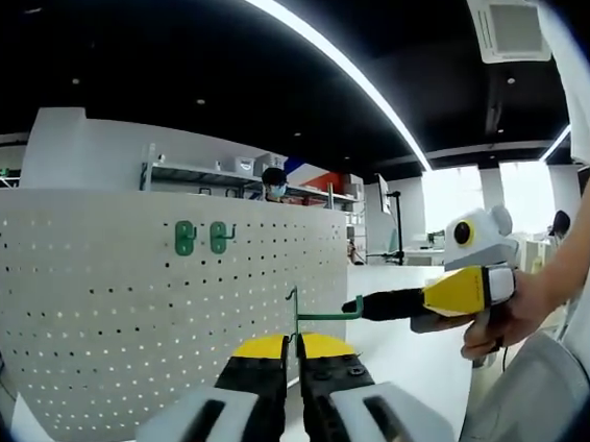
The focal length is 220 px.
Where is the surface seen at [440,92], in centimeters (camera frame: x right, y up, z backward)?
(209.3, 187.5, -225.5)

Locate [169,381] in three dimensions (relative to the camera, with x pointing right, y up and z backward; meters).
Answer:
(-0.171, -0.216, -0.204)

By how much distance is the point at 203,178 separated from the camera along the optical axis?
2.543 meters

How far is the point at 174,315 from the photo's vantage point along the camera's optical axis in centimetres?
23.2

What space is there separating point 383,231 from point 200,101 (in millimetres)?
4599

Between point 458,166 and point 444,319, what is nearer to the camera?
point 444,319

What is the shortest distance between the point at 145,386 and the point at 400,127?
355.3 centimetres

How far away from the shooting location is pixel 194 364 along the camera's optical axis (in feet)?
0.781

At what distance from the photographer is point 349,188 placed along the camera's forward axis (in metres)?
5.087

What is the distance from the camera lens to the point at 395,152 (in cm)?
435.1

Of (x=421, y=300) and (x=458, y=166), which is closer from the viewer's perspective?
(x=421, y=300)

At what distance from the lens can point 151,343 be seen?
202mm

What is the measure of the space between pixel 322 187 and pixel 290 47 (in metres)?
3.269

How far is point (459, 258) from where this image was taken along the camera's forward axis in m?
0.175

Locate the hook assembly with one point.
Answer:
(316, 316)

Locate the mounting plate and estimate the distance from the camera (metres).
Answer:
(109, 320), 0.168 metres

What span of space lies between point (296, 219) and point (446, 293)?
34.3cm

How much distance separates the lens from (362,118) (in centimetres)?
311.5

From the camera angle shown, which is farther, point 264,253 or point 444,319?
point 264,253
